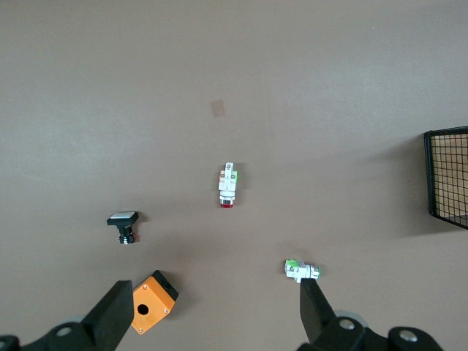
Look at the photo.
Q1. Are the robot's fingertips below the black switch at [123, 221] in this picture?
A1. yes

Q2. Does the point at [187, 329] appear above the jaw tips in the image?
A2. no

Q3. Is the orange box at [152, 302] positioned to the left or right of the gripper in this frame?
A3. left

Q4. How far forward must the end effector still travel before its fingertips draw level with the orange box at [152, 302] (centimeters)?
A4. approximately 33.2 centimeters

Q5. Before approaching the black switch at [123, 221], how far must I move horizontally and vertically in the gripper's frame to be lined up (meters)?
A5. left by 0.204 meters, then down by 0.052 meters

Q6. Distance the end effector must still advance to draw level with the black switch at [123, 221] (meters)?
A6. approximately 0.366 meters

